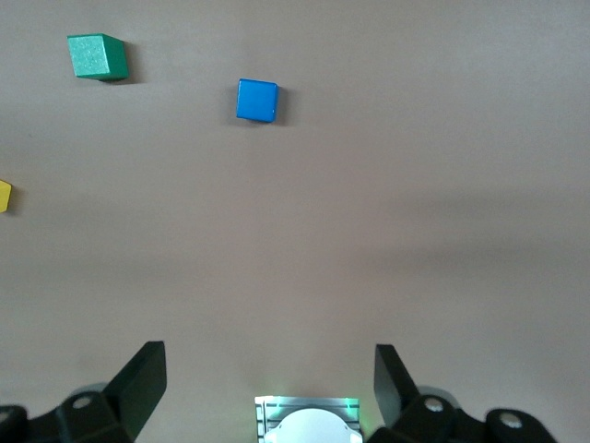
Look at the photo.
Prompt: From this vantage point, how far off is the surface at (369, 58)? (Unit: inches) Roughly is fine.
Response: The surface at (369, 58) sits about 20 in away.

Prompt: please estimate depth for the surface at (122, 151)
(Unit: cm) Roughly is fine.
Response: It's 55 cm away.

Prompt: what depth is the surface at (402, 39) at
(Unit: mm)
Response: Looks like 487 mm.

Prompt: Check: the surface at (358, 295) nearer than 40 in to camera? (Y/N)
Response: Y.

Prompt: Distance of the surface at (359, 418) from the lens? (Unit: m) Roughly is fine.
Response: 0.69 m from the camera.

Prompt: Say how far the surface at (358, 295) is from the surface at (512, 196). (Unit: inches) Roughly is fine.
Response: About 11 in apart.

